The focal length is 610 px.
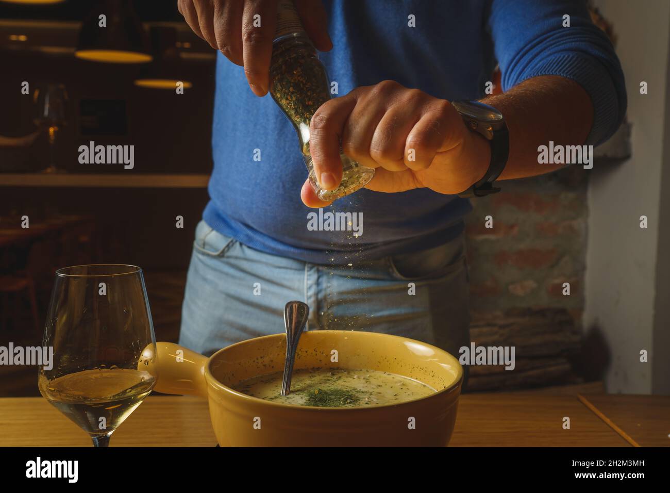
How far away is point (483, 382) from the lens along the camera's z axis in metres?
2.14

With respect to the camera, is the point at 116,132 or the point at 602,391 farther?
the point at 116,132

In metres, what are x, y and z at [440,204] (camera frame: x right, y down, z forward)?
(0.18, -0.07, 1.02)

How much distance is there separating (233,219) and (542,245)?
167 centimetres

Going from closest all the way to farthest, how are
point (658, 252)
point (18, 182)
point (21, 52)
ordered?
point (658, 252)
point (18, 182)
point (21, 52)

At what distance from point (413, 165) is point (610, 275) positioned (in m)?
1.96

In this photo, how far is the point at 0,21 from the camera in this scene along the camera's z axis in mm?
5176

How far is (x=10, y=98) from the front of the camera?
5.43 metres

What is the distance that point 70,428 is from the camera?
28.4 inches

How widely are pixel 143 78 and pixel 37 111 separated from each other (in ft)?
5.35

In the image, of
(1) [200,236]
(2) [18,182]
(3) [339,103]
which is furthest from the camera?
(2) [18,182]

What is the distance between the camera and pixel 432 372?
2.11 ft

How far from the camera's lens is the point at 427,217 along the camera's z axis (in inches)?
40.6

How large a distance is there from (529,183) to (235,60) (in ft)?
6.09

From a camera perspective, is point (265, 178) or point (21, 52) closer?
point (265, 178)

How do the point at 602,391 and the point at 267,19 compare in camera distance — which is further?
the point at 602,391

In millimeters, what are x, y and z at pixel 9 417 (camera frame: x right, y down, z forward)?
(-401, 210, 748)

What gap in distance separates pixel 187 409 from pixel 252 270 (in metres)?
0.32

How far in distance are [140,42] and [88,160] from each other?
2.16m

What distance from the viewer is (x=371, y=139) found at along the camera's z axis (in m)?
0.58

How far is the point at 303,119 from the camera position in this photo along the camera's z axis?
64cm

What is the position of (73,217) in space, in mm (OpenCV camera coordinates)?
(-1670, -183, 3887)

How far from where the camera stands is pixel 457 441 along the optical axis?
0.70m
